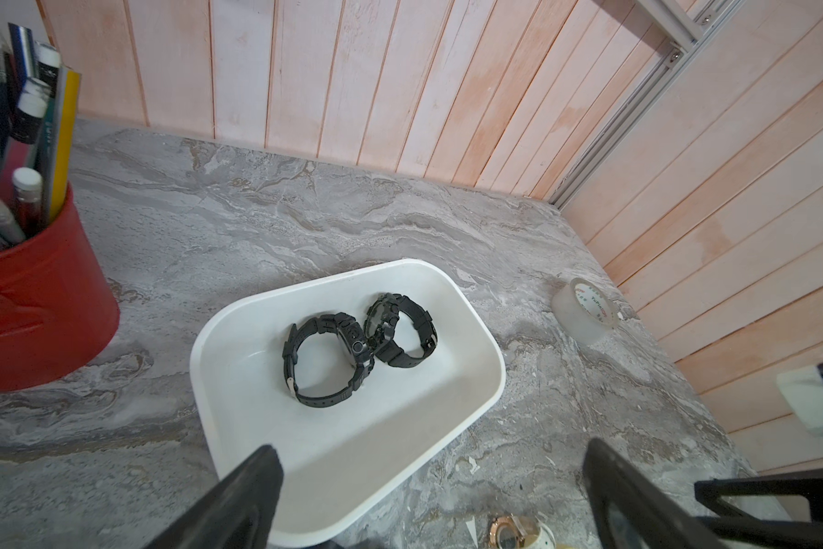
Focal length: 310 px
Give me the side offset to the white storage box seen at (332, 475), measured from the fingertips. Answer in a sentence. The arm's lateral step to align the jaws with the white storage box seen at (332, 475) is 7.7 cm to the left.
Tell me whether the jaws would still fall short of the white storage box seen at (332, 475) once pushed 19 cm along their axis. Yes or no? No.
Which vertical way does the arm shift, in its camera's picture, to aim straight at the white storage box seen at (332, 475)? Answer in a sentence. The gripper, to aim squarely at the white storage box seen at (332, 475), must move in the image down.
